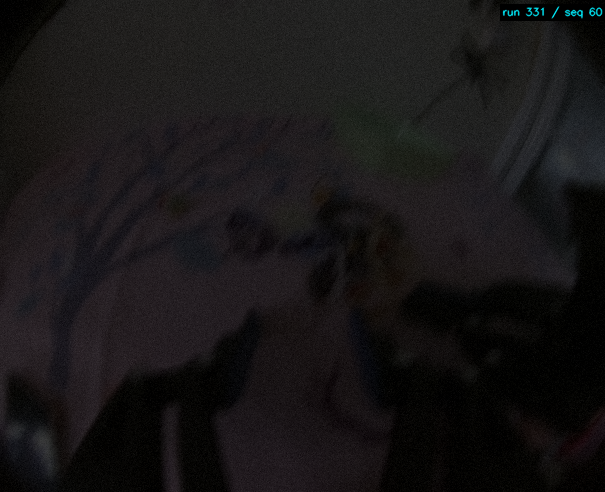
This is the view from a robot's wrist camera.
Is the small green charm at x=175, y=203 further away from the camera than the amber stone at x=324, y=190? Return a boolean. false
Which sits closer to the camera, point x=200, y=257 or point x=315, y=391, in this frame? Point x=315, y=391 is nearer the lens.
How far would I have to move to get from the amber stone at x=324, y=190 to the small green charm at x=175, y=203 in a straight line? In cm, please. Somewhere around 14.1 cm.
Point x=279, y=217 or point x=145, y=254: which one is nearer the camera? Point x=145, y=254 is in front.
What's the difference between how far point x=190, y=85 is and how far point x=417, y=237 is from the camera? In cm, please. Depth difference is 5.8 cm.
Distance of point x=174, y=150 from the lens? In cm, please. It's roughly 24.9 cm from the lens.
